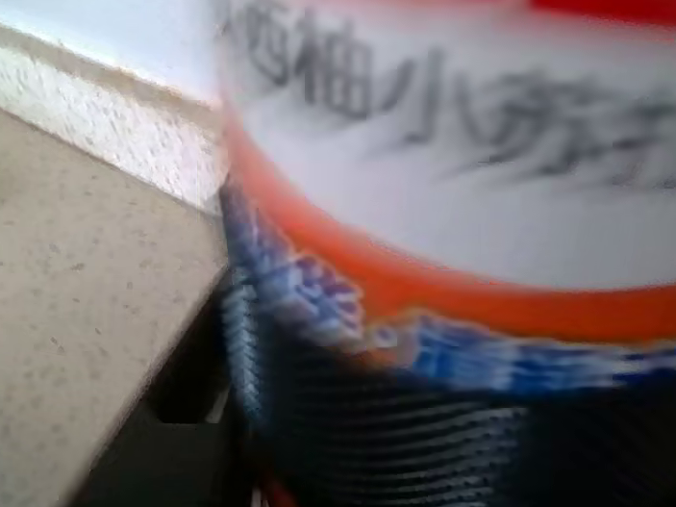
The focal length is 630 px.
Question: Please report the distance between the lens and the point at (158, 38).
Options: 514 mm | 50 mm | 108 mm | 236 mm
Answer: 236 mm

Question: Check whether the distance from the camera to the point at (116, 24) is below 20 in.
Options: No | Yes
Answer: Yes

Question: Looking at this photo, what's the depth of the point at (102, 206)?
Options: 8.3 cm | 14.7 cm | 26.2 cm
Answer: 26.2 cm

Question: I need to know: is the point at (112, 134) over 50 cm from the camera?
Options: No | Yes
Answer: No

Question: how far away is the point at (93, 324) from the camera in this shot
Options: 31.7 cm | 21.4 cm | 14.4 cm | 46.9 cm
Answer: 21.4 cm

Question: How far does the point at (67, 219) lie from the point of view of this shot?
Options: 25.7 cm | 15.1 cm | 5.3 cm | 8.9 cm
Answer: 25.7 cm

